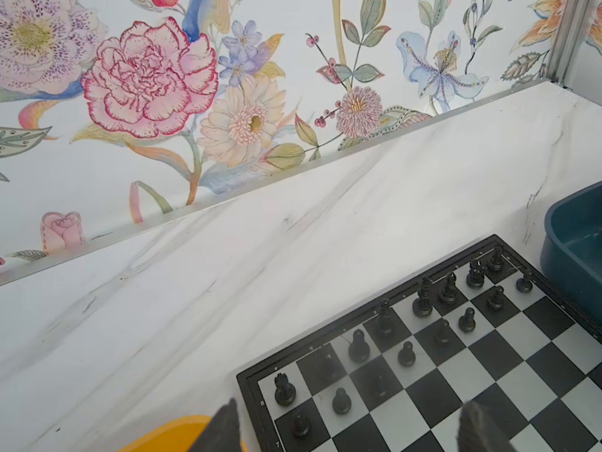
Operator: Tell me how far into the scene point (x=60, y=145) sits, measured from the camera. (Unit: metres) Tell me briefly.
Robot: Close to 0.502m.
Operator: Estimate depth: point (x=285, y=357). (Unit: metres) Tell me briefly.
Robot: It's about 0.376m away.
Operator: Give the depth of point (x=249, y=159) relative to the camera. (Unit: metres) Tell me briefly.
Robot: The camera is 0.612m from point (x=249, y=159).
Operator: How far off is point (x=538, y=16) from whoever took this picture in metres? Tell me briefly.
Robot: 0.674m or so.
Operator: At what distance from the camera does point (x=121, y=330) appear in metres? Tell me briefly.
Robot: That's 0.448m.
Operator: Say how much deeper point (x=462, y=35) sits than point (x=241, y=306). (Unit: metres) Tell me briefly.
Robot: The gap is 0.194m.
